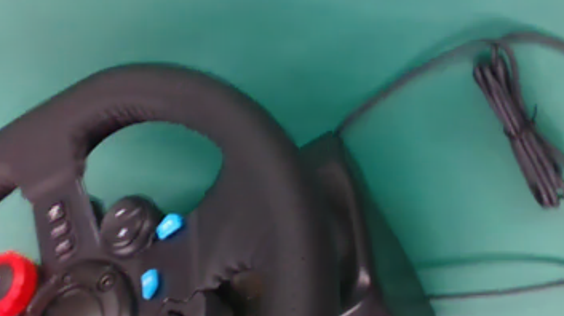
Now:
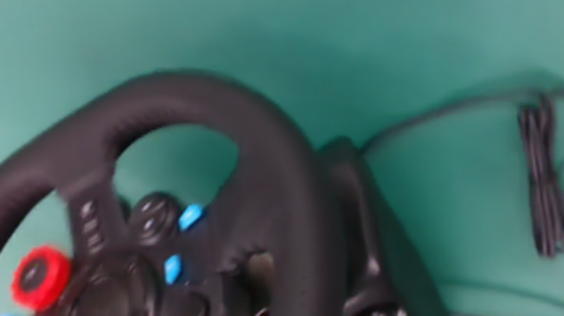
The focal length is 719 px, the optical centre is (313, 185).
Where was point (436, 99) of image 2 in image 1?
[393, 66]
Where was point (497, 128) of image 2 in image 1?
[460, 85]
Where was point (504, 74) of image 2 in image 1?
[457, 28]
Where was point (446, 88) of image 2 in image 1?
[401, 53]
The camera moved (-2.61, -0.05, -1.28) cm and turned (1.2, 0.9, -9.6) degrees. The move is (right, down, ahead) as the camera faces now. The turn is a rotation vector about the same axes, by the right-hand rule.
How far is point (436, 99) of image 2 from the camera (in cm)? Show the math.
Match in image 1: (393, 66)
Lens distortion: small
With the camera's turn undone = (393, 66) rotated by (-1.2, -0.9, 9.6) degrees = (399, 96)
Disparity in x = 399 - 436 = -37 px
Pixels from centre = 399 - 313 = 86 px
Depth = (focal length × move right - pixels from centre × move ahead) / disparity = (719 × (-2.61) - 86 × (-1.28)) / (-37) = (-1876.59 - (-110.08)) / (-37) = -1766.51 / (-37) = 47.7 cm
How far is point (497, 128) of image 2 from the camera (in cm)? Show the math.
Match in image 1: (460, 85)
Lens distortion: small
With the camera's turn undone = (460, 85) rotated by (-1.2, -0.9, 9.6) degrees = (461, 125)
Disparity in x = 461 - 497 = -36 px
Pixels from centre = 461 - 313 = 148 px
Depth = (focal length × move right - pixels from centre × move ahead) / disparity = (719 × (-2.61) - 148 × (-1.28)) / (-36) = (-1876.59 - (-189.44)) / (-36) = -1687.15 / (-36) = 46.9 cm
